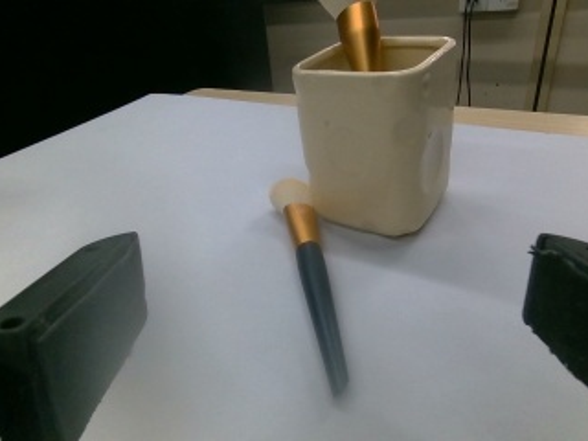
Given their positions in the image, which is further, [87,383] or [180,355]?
[180,355]

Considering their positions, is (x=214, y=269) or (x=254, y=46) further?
(x=254, y=46)

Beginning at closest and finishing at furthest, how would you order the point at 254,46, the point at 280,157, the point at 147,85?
1. the point at 280,157
2. the point at 147,85
3. the point at 254,46

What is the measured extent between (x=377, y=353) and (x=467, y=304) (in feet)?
0.187

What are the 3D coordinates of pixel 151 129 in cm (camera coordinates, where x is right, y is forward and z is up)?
(-18.7, 52.6, 12.0)

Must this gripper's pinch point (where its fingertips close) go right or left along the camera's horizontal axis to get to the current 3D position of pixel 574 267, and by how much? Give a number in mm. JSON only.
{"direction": "right", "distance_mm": 42}

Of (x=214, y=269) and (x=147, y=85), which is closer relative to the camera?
(x=214, y=269)

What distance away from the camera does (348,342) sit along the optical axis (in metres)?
0.201

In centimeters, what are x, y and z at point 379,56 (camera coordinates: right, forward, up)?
(5.6, 25.8, 10.7)

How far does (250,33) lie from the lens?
1355mm

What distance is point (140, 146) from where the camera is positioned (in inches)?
18.94

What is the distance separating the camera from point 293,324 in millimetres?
217

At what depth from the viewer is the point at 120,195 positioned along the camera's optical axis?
380mm

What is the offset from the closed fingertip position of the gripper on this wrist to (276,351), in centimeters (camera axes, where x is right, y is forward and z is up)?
(-1.9, 9.2, -6.1)

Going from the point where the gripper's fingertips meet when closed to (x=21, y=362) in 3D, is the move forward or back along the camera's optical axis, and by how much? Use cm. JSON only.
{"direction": "back", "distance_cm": 5.8}

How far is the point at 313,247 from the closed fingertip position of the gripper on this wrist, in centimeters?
13.3

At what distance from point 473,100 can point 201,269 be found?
4.661 feet

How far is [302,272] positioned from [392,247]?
0.209 feet

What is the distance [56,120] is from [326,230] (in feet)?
3.106

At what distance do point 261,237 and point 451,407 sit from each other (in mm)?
164

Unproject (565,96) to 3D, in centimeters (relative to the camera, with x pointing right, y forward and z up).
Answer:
(86.8, 126.1, 39.8)

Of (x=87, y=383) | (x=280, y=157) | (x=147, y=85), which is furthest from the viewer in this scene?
(x=147, y=85)

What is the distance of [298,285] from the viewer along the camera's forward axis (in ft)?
0.790

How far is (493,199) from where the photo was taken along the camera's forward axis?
282 mm

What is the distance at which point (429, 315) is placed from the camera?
20.7cm

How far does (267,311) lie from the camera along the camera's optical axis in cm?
22.8

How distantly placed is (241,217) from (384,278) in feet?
0.423
